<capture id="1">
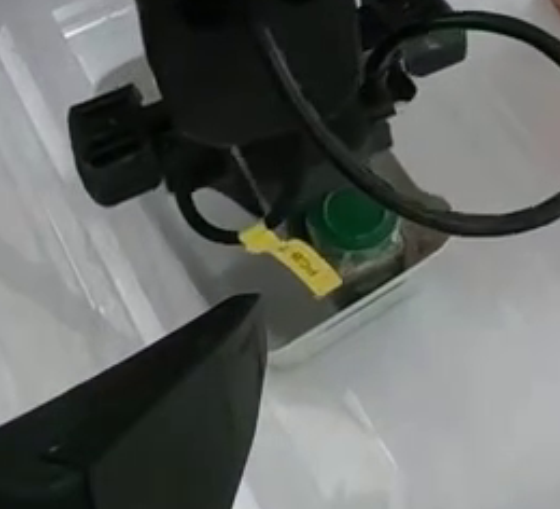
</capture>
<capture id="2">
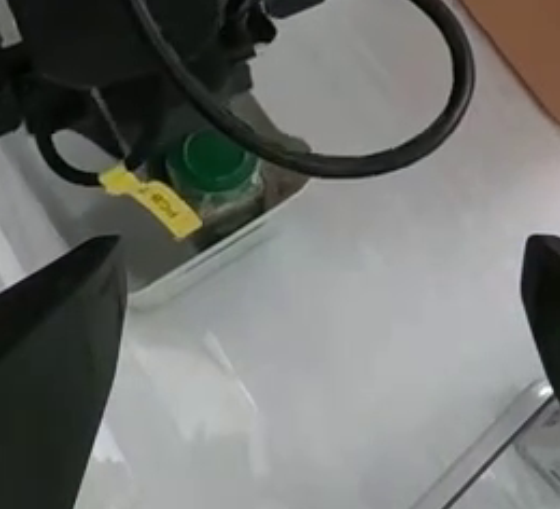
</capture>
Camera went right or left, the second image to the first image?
Left.

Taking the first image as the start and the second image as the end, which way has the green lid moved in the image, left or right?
Left.

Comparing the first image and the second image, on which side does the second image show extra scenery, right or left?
Right.

